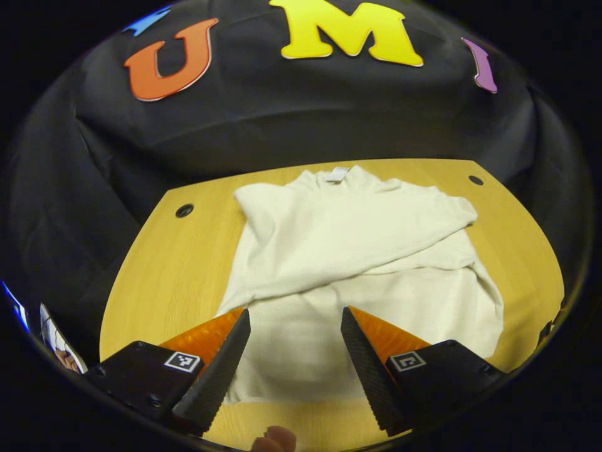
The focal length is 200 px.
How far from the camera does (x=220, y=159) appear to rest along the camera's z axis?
407 mm

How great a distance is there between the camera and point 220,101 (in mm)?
304

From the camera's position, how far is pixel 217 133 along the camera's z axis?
0.360m

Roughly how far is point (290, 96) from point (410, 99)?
258mm

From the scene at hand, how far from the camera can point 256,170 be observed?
0.437 m

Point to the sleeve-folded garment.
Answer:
(364, 263)

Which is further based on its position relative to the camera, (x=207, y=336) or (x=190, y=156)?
(x=190, y=156)

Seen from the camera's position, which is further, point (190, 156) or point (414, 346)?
point (190, 156)

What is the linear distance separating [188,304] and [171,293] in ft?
0.138

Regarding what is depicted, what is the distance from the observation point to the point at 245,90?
0.291m

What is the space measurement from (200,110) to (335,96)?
27.3 centimetres

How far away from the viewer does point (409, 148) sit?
0.398m

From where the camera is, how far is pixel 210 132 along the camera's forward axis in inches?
14.04

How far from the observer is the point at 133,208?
0.499m

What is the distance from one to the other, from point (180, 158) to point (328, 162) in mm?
353

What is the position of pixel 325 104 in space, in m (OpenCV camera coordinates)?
(0.047, -0.267, 0.320)

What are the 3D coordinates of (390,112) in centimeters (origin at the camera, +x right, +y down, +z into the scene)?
(19.2, -27.6, 33.3)

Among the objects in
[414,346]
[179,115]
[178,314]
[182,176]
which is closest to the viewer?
[414,346]
